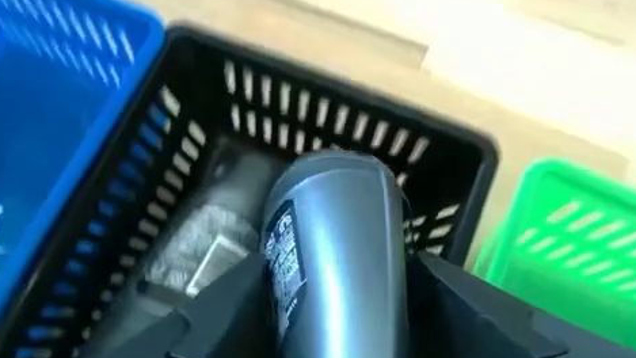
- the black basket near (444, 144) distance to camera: 0.137 meters
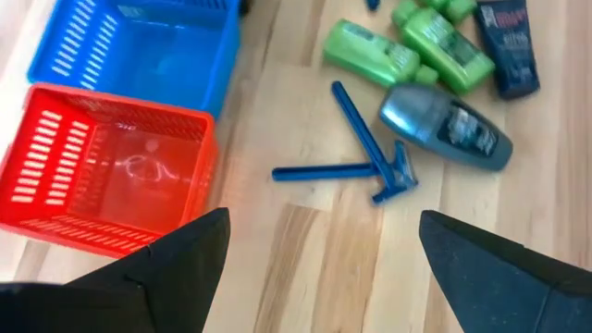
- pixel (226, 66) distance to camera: 0.255 meters
